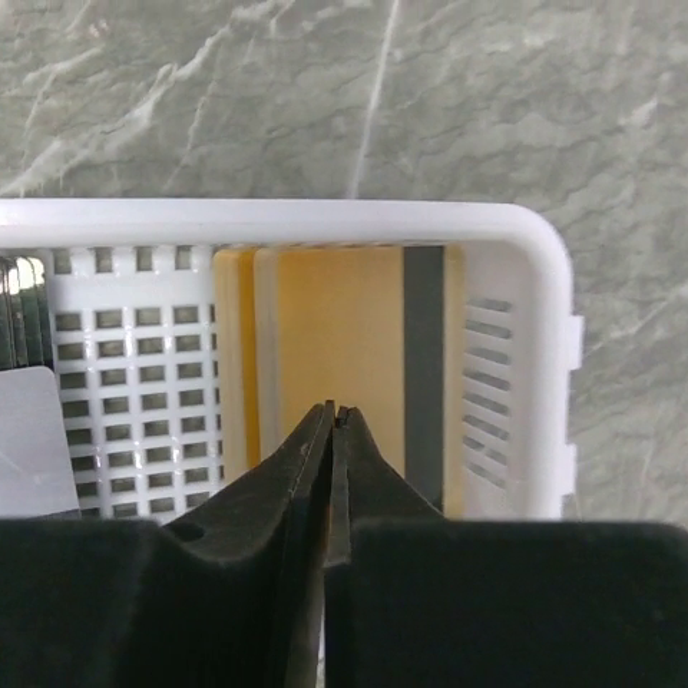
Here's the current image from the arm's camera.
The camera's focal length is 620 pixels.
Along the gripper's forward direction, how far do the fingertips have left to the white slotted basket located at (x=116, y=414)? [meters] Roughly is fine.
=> It's 0.01 meters.
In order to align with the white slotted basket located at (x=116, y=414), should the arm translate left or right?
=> From what I can see, left.
